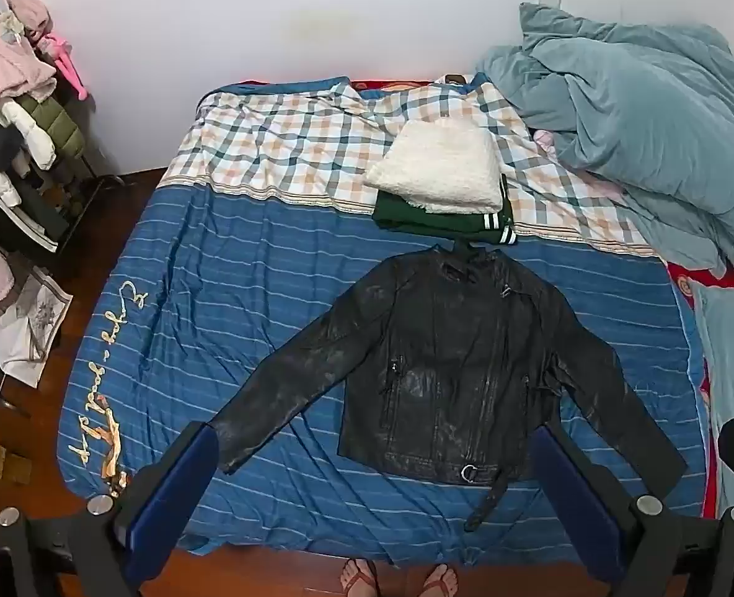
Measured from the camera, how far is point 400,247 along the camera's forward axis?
97.6 cm

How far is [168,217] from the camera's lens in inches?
42.85

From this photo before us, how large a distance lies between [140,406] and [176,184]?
768mm

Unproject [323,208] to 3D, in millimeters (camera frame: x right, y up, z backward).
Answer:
(-123, 257, -1071)

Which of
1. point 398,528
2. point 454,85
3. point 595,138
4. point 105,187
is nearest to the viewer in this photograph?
point 398,528

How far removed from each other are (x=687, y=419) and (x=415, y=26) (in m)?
1.587

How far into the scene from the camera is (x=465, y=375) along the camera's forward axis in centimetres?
77.5

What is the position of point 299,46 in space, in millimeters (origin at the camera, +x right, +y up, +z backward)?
(-283, 1060, -1333)

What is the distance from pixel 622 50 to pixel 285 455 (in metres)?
1.443

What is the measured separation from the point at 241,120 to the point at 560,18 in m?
1.299

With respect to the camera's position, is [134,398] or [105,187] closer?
[134,398]

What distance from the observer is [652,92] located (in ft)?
2.296

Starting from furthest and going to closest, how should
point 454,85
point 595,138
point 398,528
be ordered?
1. point 454,85
2. point 595,138
3. point 398,528

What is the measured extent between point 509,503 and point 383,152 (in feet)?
3.469

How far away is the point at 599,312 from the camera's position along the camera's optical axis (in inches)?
33.01

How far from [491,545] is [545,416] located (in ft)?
0.941

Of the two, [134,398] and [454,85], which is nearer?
[134,398]

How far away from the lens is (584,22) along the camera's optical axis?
960 mm

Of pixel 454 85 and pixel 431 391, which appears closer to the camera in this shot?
pixel 431 391

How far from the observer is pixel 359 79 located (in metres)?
1.455

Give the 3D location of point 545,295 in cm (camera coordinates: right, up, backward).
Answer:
(42.9, 0.9, -85.0)

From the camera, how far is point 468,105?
1168mm

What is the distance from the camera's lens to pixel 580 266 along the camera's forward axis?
2.991 feet
